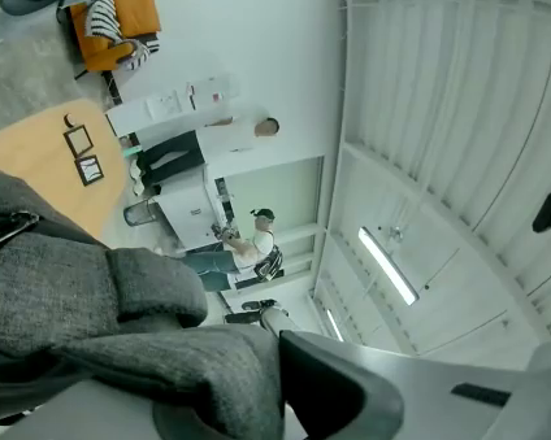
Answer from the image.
Which has more distance from the camera: the surface at <381, 258> or the surface at <177, 113>? Answer in JSON.
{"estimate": "surface at <381, 258>"}
Tell me how far into the scene the surface at <356, 79> sits, measured from the camera. Measure in centimetres. Answer in JSON.
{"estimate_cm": 195}
The surface at <186, 143> is how far from the camera? Measure in centimetres. Answer in JSON.
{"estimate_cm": 188}
How far away does the surface at <121, 236> sit from the point where this was shot? Measure in centimetres. Answer in JSON.
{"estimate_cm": 130}
how far apart the surface at <177, 113> and the surface at <186, 143>
Measure in centimetres. Answer in JSON.
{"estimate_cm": 34}
